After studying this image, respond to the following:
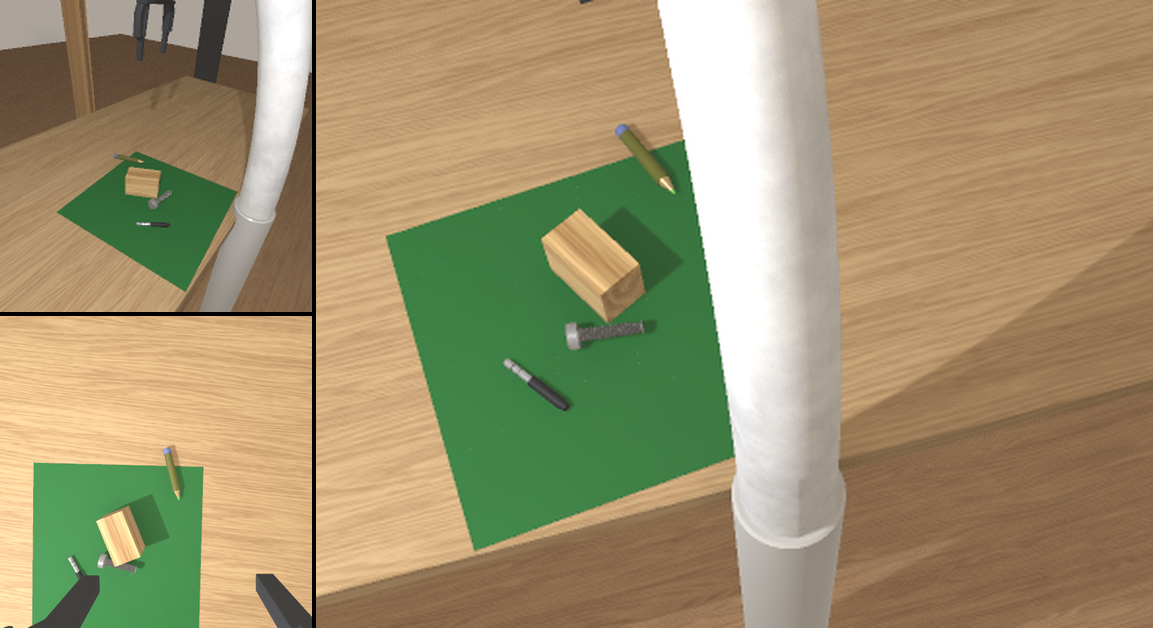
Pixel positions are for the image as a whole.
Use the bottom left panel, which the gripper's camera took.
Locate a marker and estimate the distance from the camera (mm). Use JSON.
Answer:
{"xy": [171, 471], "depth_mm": 416}

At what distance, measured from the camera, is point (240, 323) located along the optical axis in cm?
41.1

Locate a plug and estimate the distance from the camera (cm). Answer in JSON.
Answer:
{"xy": [75, 568], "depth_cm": 44.4}

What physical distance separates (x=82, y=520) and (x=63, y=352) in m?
0.29

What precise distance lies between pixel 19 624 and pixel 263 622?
432mm

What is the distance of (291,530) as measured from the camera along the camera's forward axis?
410mm

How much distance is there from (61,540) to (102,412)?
23.6 centimetres

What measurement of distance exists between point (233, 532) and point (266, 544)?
0.06 meters

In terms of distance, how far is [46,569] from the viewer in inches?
18.01

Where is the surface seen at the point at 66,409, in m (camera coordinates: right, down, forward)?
(-0.155, -0.109, 0.447)

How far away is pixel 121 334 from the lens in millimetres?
433

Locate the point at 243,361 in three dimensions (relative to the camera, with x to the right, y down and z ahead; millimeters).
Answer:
(149, -188, 412)

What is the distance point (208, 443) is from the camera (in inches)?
16.60

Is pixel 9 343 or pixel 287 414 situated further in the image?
pixel 9 343

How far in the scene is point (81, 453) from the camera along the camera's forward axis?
0.45 m

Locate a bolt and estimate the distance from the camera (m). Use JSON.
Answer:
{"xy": [108, 562], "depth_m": 0.430}

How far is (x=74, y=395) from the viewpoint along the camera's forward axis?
0.45 meters

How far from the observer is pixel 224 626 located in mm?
427

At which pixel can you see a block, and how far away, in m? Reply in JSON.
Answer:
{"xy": [121, 536], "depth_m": 0.389}
